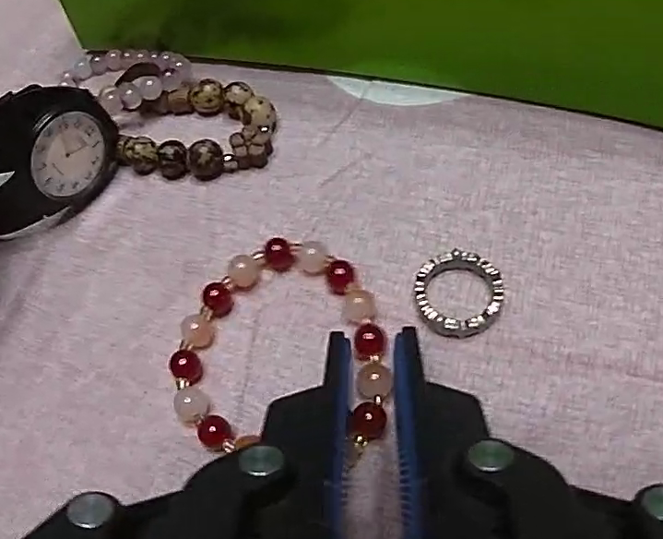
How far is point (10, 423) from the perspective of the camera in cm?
13.8

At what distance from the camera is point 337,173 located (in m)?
0.165

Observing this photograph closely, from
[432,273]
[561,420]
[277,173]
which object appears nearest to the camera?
[561,420]

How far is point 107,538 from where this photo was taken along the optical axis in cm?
6.7

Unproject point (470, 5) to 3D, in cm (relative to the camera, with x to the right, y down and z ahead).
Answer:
(3.8, -7.3, 14.3)

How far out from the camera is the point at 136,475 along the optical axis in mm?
126

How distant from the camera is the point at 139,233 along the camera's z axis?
0.165 m

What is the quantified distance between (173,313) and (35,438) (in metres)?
0.054

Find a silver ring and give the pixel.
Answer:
(460, 293)

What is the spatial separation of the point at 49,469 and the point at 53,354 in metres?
0.033

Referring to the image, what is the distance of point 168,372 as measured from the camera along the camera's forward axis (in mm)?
140

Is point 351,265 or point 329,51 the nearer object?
point 351,265

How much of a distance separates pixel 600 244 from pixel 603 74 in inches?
2.02

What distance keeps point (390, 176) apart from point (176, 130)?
77 millimetres

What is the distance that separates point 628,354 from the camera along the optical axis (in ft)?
0.402

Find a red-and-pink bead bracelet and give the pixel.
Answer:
(217, 300)

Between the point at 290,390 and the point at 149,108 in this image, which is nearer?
the point at 290,390

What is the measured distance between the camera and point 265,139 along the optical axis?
0.168 metres

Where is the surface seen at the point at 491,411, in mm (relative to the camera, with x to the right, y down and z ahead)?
(35, 33, 122)
